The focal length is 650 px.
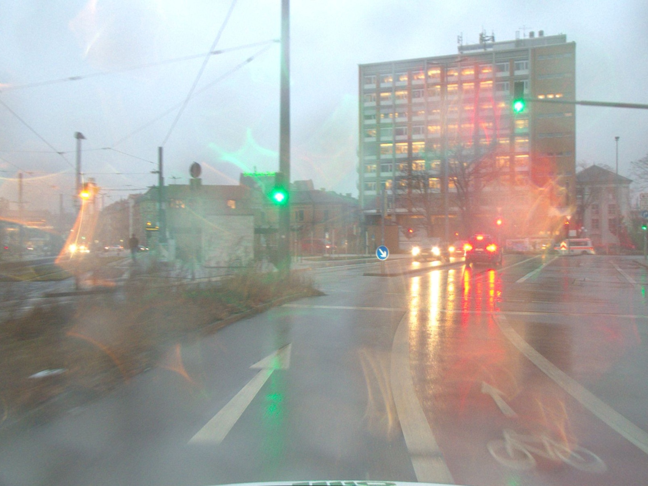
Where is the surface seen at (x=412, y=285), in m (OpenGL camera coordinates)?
(3.79, -1.73, -28.20)

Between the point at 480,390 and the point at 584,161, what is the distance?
176 feet

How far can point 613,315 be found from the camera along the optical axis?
5535 centimetres

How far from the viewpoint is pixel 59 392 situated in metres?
5.86

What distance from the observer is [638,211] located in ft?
180

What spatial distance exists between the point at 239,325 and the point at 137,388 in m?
4.81

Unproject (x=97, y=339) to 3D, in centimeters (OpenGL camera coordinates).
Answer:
(-245, -100, -701)

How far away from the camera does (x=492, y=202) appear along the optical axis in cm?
6693

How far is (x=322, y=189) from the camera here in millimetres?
28423

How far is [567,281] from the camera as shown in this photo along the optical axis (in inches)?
2643

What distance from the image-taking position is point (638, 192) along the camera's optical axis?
5477 centimetres

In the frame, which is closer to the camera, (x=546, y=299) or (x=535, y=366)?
(x=535, y=366)

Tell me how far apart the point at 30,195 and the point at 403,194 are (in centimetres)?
1481

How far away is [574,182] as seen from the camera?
56.5 meters

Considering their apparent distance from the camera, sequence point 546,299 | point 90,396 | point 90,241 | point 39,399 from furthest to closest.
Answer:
point 546,299 > point 90,241 > point 90,396 > point 39,399

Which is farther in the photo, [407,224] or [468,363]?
[407,224]

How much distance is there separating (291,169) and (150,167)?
25.1 ft

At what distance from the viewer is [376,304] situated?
28.4 meters

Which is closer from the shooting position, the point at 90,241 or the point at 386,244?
the point at 90,241

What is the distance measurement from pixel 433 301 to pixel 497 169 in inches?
1638

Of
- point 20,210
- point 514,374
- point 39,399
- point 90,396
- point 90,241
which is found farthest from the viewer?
point 90,241

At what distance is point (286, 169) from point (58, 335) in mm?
11084

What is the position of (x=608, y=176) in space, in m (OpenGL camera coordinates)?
(23.95, 5.31, -55.51)
